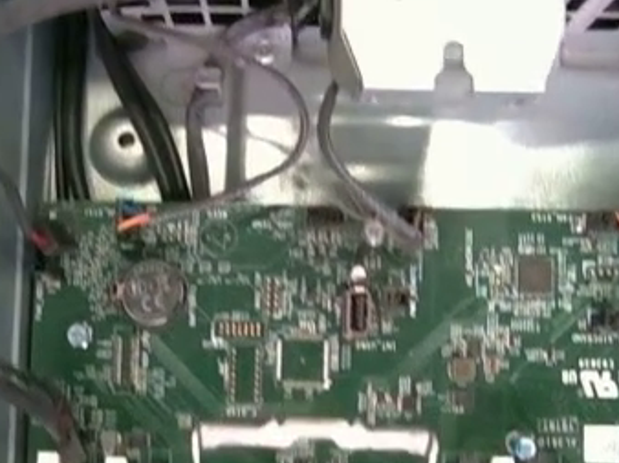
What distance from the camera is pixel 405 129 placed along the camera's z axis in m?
0.26

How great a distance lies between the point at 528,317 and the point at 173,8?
0.15 metres

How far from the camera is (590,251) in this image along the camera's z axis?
0.24 meters

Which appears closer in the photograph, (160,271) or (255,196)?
(160,271)

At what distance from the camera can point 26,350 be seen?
22.5 centimetres

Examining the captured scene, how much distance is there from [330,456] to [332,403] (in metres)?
0.02

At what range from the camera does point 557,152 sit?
0.842ft

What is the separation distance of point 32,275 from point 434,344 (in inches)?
5.17

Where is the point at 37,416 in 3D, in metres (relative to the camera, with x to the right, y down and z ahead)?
(-0.070, 0.047, 0.179)

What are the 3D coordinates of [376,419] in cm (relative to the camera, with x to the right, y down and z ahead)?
(2.1, 6.0, 22.5)

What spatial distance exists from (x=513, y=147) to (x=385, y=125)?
44 mm

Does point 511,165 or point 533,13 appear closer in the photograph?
point 533,13

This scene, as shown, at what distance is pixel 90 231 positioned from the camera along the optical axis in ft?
0.77

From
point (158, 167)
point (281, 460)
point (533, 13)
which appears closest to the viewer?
point (533, 13)

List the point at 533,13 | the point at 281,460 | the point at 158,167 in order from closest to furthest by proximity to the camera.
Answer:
the point at 533,13 → the point at 281,460 → the point at 158,167

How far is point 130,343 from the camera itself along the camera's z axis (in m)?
0.23

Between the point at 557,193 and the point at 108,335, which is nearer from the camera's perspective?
the point at 108,335

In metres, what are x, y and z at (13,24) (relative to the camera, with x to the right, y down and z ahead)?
(-0.063, -0.044, 0.155)

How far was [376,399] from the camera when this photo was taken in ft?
0.74

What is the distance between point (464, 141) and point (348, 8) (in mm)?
106

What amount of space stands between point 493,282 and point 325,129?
0.08m

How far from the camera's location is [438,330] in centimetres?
23.1

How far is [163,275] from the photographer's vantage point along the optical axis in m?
0.23
